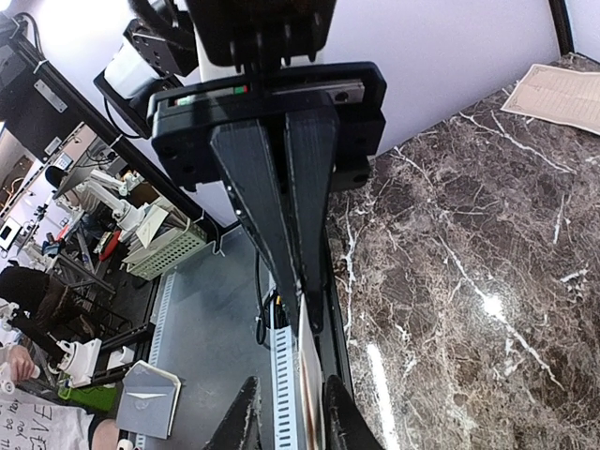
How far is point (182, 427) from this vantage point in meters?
0.49

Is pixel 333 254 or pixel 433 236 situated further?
pixel 333 254

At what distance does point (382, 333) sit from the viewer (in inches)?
16.03

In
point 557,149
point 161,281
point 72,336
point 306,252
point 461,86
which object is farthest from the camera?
point 72,336

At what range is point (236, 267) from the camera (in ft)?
2.27

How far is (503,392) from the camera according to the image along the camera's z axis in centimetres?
26.3

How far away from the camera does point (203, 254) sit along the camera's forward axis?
819 millimetres

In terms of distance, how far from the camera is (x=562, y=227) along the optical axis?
0.32 m

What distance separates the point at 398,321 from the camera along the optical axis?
0.40m

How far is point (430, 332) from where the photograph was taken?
0.36m

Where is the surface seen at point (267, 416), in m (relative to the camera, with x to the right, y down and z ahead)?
(-0.035, 0.282, 0.418)

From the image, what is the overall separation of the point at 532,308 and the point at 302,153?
360 mm

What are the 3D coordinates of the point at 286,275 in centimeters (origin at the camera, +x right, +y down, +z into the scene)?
(-0.2, 1.6, 10.4)

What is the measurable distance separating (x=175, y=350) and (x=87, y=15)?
2.373ft

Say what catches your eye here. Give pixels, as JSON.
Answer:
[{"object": "tan creased sheet", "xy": [561, 92]}]

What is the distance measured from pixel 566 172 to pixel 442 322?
30.1 centimetres

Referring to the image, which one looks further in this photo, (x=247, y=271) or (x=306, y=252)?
(x=247, y=271)

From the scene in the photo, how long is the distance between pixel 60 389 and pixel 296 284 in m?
2.74
